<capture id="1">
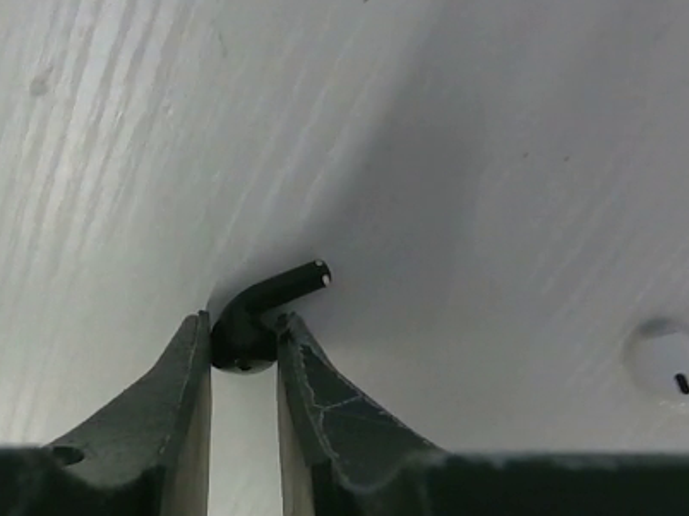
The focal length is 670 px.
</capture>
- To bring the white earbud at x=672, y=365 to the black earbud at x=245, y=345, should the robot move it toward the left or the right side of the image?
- Left
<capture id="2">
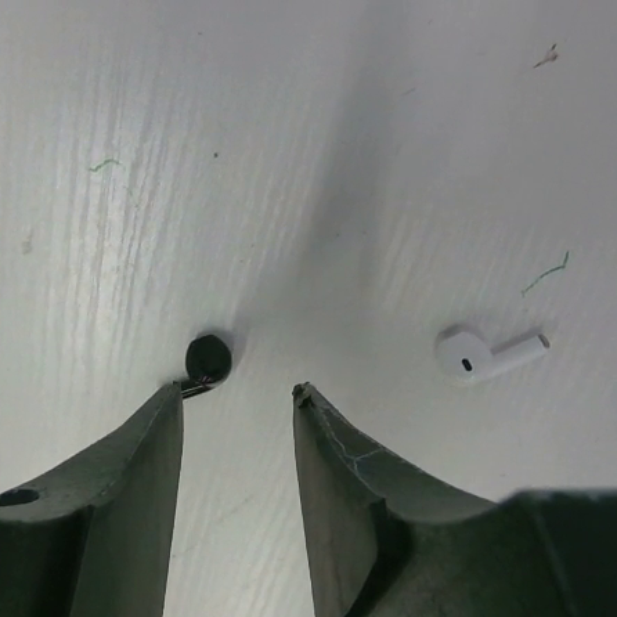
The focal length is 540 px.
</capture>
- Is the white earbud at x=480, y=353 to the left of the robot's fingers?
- Nope
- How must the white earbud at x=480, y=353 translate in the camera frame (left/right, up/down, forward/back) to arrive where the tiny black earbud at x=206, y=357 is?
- Left 8.4cm / down 0.2cm / forward 1.4cm
